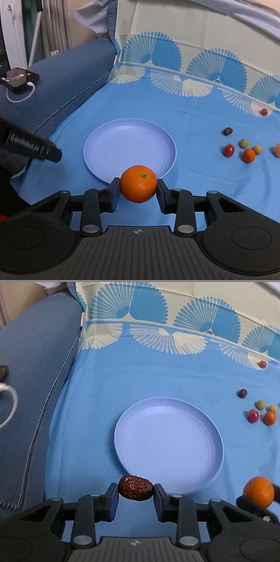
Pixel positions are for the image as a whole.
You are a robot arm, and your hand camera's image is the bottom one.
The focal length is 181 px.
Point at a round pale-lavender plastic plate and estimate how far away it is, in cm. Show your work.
Position in the image: (169, 427)
Endpoints: (119, 418), (220, 468)
Size in pixels = √((220 - 119)² + (468 - 418)²) = 113 px
Real size ≈ 19.9 cm
Depth = focal length · real size / size in pixels = 181 · 19.9 / 113 = 31.9 cm
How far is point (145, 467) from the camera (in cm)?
29.5
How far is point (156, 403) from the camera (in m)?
0.356
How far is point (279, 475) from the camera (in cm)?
30.3
